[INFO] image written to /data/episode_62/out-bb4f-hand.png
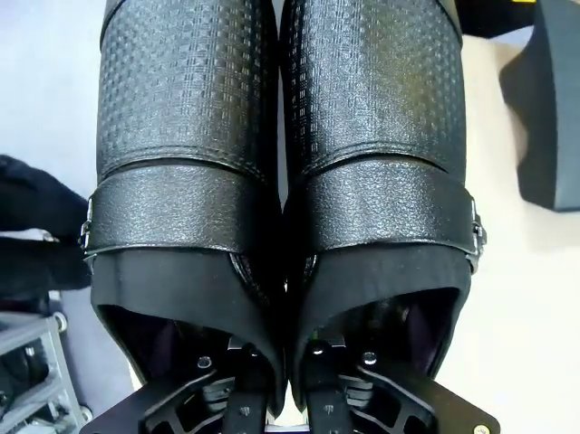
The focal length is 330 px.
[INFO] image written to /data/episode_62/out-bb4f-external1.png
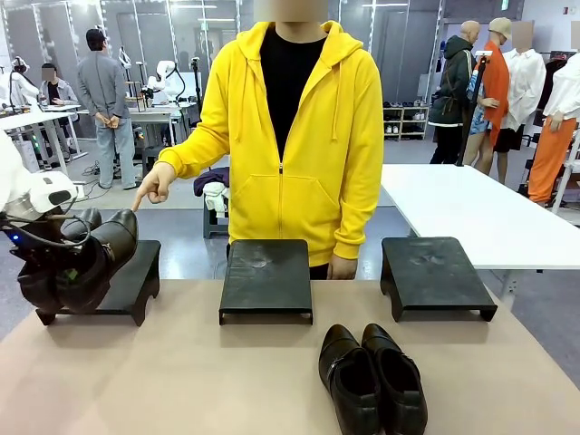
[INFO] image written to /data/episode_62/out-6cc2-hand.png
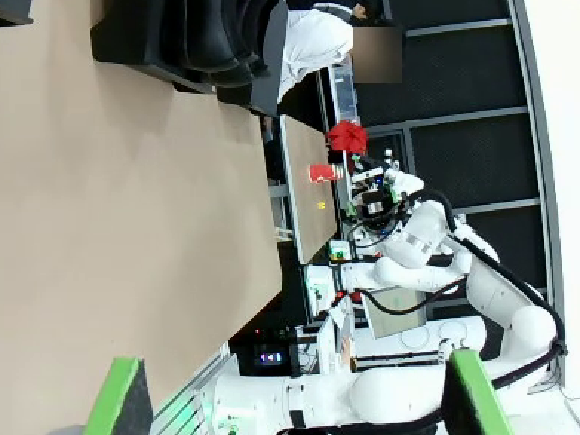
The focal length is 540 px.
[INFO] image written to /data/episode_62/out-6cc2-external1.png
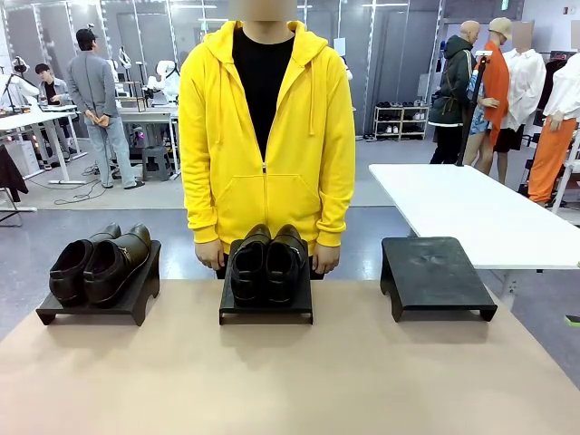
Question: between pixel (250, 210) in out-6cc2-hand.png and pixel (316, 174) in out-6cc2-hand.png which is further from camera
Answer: Pixel (316, 174) in out-6cc2-hand.png

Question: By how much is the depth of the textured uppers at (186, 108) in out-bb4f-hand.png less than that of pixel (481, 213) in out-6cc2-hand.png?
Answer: 483.4 cm

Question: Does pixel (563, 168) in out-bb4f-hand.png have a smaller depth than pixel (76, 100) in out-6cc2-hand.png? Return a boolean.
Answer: True

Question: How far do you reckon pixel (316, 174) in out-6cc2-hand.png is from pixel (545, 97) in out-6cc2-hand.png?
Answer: Around 286.2 cm

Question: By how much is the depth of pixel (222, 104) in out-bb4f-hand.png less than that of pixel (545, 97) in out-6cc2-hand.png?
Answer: 423.7 cm

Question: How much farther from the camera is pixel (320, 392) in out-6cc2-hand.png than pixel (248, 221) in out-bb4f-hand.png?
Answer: 91.9 cm

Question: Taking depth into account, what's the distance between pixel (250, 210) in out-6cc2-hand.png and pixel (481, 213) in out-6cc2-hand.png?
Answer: Around 430.2 cm

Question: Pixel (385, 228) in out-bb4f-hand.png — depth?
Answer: Around 9.1 cm

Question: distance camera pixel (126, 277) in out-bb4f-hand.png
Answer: Around 8.8 cm

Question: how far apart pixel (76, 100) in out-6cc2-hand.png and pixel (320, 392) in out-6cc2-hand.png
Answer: Around 74.3 cm

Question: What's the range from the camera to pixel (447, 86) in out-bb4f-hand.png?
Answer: Around 10.0 cm

